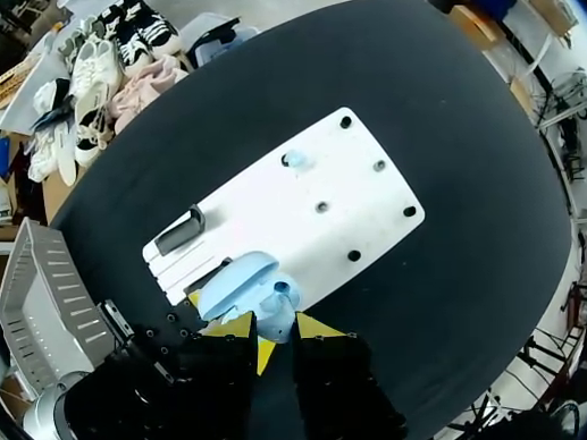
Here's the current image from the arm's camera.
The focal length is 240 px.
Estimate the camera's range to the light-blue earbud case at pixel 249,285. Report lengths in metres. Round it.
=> 0.11 metres
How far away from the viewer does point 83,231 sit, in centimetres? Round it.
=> 25 centimetres
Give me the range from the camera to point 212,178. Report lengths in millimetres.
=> 257 millimetres
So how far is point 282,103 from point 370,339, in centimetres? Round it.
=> 30 centimetres
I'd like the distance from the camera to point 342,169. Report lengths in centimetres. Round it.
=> 25 centimetres
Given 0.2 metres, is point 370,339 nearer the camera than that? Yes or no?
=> no
